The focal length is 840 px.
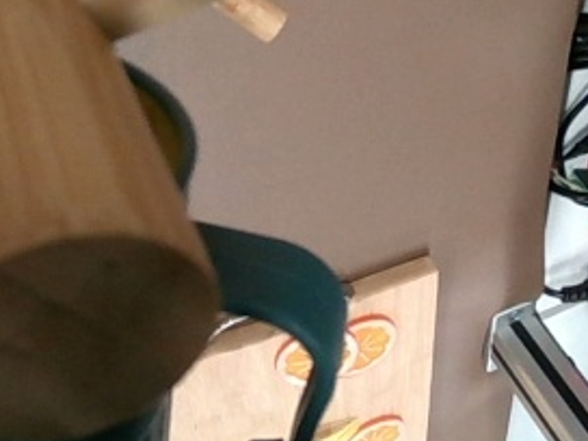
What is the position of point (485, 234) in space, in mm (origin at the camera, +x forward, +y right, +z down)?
(587, 136, 10)

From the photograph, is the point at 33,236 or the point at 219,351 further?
the point at 219,351

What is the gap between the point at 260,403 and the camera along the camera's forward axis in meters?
0.587

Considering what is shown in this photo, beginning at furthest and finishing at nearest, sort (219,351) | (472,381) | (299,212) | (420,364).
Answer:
(472,381)
(420,364)
(219,351)
(299,212)

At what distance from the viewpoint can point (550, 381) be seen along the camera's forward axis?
62.7cm

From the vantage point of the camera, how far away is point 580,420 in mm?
601

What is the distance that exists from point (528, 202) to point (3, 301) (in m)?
0.552

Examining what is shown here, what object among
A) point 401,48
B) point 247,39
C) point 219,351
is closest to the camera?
point 247,39

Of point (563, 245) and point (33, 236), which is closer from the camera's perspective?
point (33, 236)

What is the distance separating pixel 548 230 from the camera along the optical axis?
2.070 feet

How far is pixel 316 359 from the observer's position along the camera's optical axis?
0.117 meters

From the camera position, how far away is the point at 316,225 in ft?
1.681

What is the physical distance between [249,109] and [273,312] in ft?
1.079

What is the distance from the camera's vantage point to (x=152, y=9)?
91 mm

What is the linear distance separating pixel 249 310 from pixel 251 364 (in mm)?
447

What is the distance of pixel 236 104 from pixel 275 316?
1.065ft

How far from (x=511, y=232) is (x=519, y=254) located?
32 mm

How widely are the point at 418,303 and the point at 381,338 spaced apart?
36mm

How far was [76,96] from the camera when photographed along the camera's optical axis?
0.074 m

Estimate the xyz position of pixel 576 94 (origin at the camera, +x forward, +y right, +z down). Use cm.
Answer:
(54.2, 18.7, -8.4)

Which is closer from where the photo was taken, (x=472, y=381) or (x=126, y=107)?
(x=126, y=107)

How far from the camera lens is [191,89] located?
412 mm

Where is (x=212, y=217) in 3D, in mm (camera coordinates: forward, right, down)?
(475, -45, -2)
